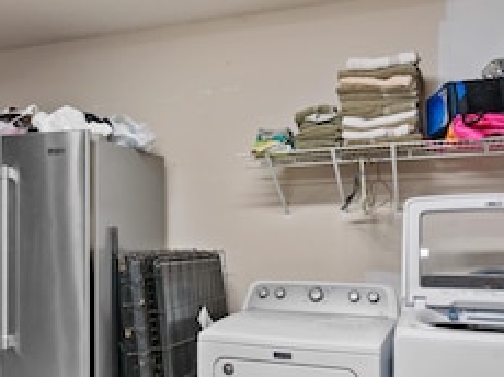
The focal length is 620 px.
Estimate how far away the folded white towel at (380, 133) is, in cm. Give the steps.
Edge pixels: (342, 138), (416, 130)
Actual size ≈ 31.3 cm
Apparent size = sqrt((416 - 342)^2 + (138 - 130)^2) = 74 px
Distance = focal length * actual size / apparent size = 620 * 31.3 / 74 = 262.2 cm
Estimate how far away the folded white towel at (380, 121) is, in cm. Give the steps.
Edge pixels: (343, 124), (417, 116)
Actual size ≈ 31.5 cm
Apparent size = sqrt((417 - 343)^2 + (124 - 116)^2) = 74 px
Distance = focal length * actual size / apparent size = 620 * 31.5 / 74 = 263.9 cm
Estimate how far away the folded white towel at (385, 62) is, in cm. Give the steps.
Edge pixels: (341, 67), (419, 58)
Actual size ≈ 33.4 cm
Apparent size = sqrt((419 - 341)^2 + (67 - 58)^2) = 79 px
Distance = focal length * actual size / apparent size = 620 * 33.4 / 79 = 262.1 cm
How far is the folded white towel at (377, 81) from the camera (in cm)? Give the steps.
Edge pixels: (338, 81), (415, 81)
Actual size ≈ 32.7 cm
Apparent size = 415 - 338 = 77 px
Distance = focal length * actual size / apparent size = 620 * 32.7 / 77 = 263.3 cm
